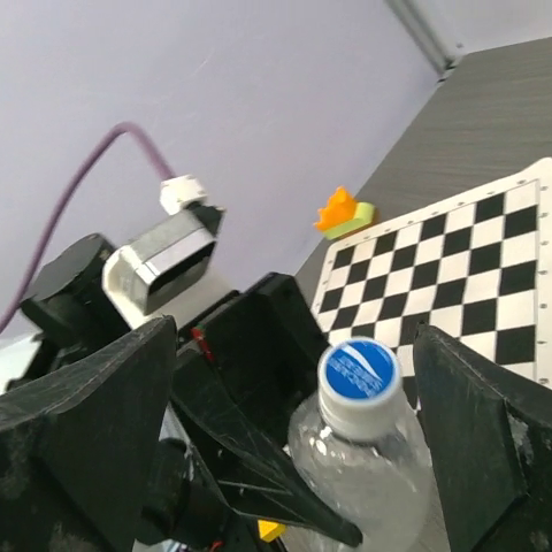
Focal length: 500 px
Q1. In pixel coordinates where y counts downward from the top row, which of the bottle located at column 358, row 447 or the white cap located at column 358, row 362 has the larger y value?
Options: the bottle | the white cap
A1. the bottle

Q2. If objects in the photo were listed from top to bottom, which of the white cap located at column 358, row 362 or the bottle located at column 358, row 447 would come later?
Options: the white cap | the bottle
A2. the bottle

